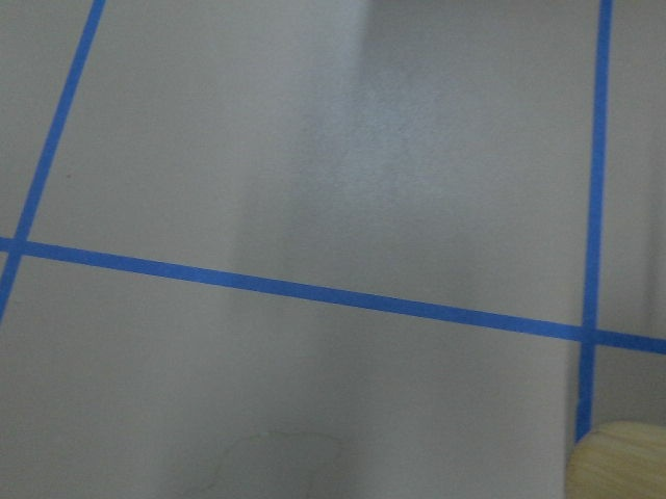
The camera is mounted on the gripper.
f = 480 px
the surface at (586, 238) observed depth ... 338 millimeters
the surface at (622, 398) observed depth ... 314 millimeters
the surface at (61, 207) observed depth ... 347 millimeters
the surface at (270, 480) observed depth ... 305 millimeters
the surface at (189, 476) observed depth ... 306 millimeters
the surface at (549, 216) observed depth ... 342 millimeters
